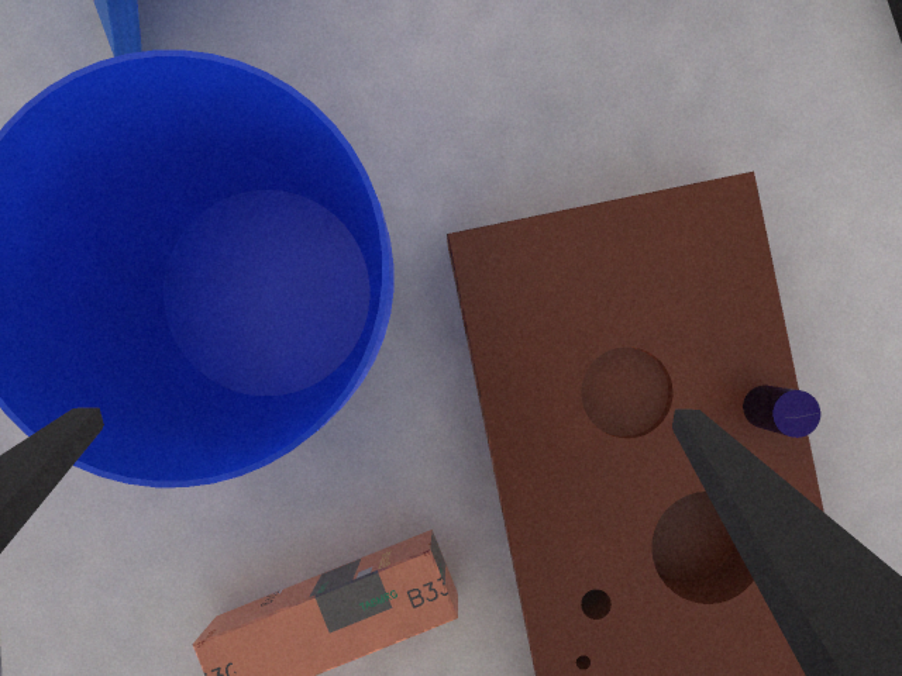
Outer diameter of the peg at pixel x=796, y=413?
1.5 centimeters
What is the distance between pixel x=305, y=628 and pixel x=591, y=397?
13.2 centimeters
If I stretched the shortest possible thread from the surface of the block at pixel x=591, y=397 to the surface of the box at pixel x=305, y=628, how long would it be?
2.4 centimeters
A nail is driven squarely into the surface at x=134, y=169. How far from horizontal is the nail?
10°
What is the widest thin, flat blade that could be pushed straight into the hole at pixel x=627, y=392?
3.3 centimeters
